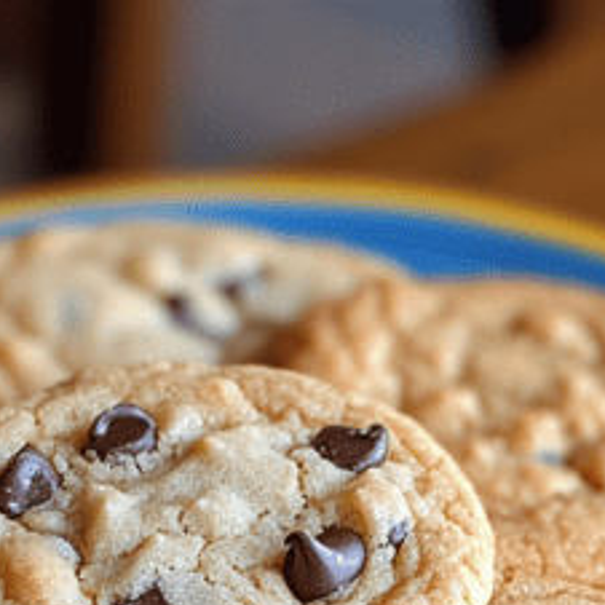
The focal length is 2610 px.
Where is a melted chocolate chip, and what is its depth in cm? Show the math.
Location: (322, 560)
Edge pixels: (285, 576), (362, 544)
Apparent size = sqrt((362 - 285)^2 + (576 - 544)^2) = 83 px
Real size: about 1.1 cm
Depth = focal length * real size / apparent size = 2610 * 1.1 / 83 = 34.6 cm
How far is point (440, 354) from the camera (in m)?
0.437
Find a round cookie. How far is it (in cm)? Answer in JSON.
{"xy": [202, 563], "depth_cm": 35.9}
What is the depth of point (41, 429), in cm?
37.6
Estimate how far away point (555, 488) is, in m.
0.411
